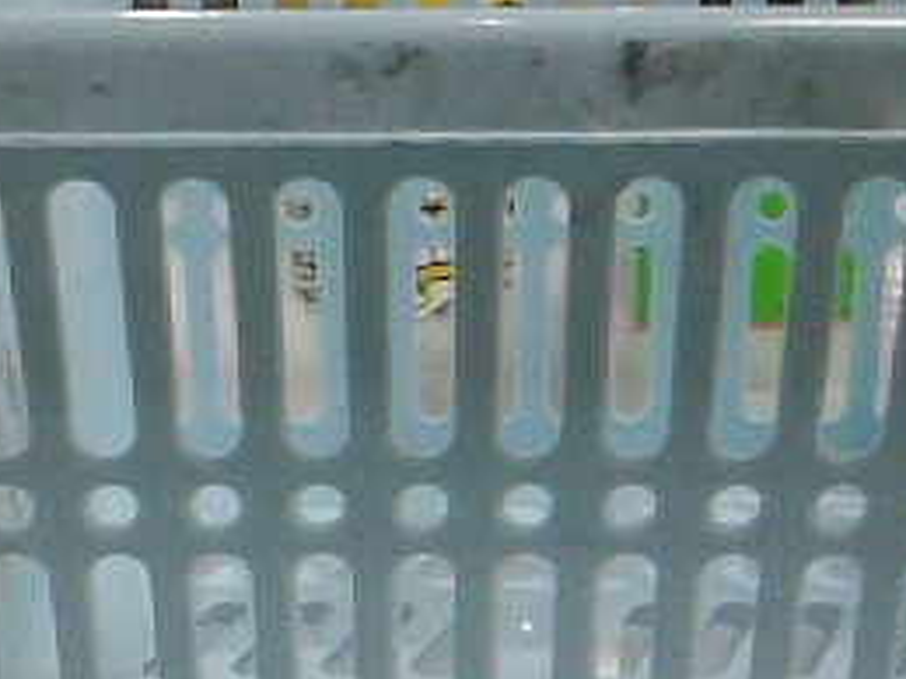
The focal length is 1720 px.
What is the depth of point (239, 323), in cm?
29.8
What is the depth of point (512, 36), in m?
0.26
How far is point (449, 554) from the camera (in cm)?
31.9
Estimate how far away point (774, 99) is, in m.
0.26
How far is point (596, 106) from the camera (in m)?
0.26
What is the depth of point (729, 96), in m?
0.26
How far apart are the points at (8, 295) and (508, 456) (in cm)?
9.2
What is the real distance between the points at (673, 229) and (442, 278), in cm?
4.0
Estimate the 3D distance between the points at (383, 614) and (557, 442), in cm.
4.9
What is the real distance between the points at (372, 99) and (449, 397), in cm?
6.4
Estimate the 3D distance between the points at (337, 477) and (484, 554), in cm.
3.1
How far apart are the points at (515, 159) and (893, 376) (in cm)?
7.7
